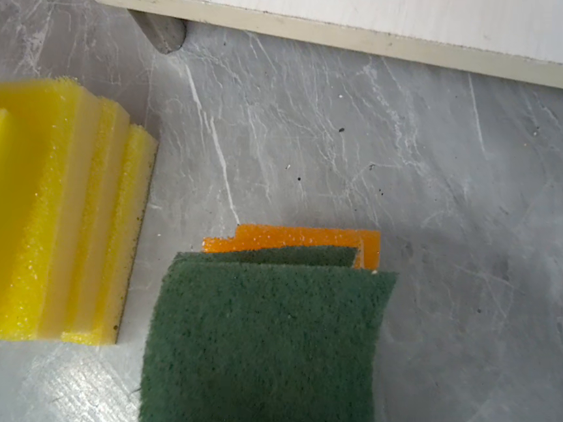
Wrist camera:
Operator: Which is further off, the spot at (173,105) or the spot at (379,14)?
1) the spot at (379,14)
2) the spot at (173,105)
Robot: 2)
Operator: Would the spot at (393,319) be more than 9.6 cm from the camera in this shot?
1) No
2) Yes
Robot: 2)
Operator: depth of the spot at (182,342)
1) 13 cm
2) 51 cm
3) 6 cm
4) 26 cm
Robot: 1)
